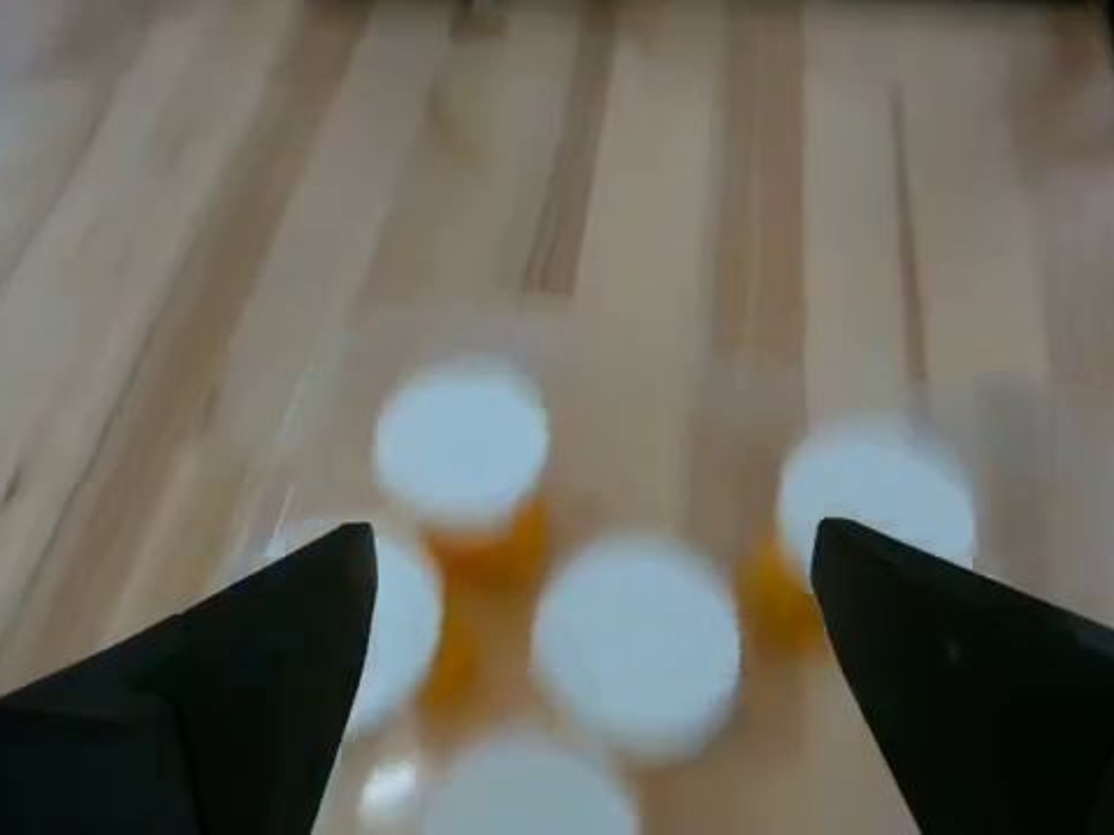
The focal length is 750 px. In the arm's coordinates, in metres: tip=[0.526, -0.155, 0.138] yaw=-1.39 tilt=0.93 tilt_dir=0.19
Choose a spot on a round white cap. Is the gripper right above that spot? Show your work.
Round white cap: pixel (518, 789)
Where the gripper would land: (584, 669)
Gap right in the image: about -0.014 m
Gap up in the image: about -0.023 m
Image right, in the arm's axes = (cos(yaw), sin(yaw)) = (cos(-1.39), sin(-1.39)) = (0.180, -0.984)
Image up, in the arm's axes = (-sin(yaw), cos(yaw)) = (0.984, 0.180)
Move = gap right * image right + gap up * image up = -0.014 * (0.180, -0.984) + (-0.023) * (0.984, 0.180) = (-0.025, 0.010) m
New position = tip + move = (0.526, -0.155) + (-0.025, 0.010) = (0.501, -0.145) m
Length of the move = sqrt((-0.025)^2 + 0.010^2) = 0.027 m
Lined up (within 0.02 m)? 0.027 >= 0.02, so no
